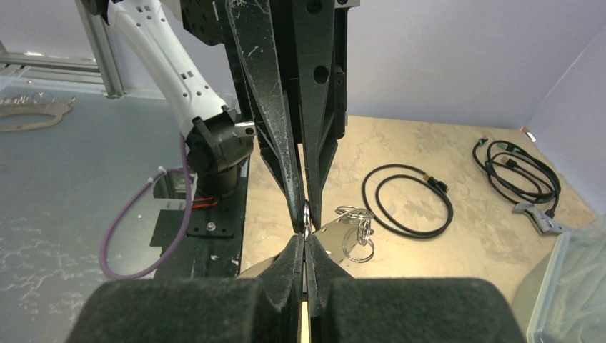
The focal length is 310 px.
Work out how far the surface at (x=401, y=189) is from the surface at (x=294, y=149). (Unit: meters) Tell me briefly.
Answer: The distance from the surface at (x=401, y=189) to the surface at (x=294, y=149) is 0.477 meters.
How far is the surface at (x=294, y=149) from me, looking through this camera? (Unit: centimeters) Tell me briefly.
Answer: The camera sees the surface at (x=294, y=149) at a depth of 16.3 centimeters.
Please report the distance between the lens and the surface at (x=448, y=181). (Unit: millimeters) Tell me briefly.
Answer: The estimated depth of the surface at (x=448, y=181) from the camera is 635 millimeters.
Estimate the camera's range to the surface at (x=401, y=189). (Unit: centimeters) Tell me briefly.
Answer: From where the picture was taken, the surface at (x=401, y=189) is about 60.0 centimeters away.
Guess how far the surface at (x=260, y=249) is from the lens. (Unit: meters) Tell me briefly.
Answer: The range from the camera to the surface at (x=260, y=249) is 0.467 meters.
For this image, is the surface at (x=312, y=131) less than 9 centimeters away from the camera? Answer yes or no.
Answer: No
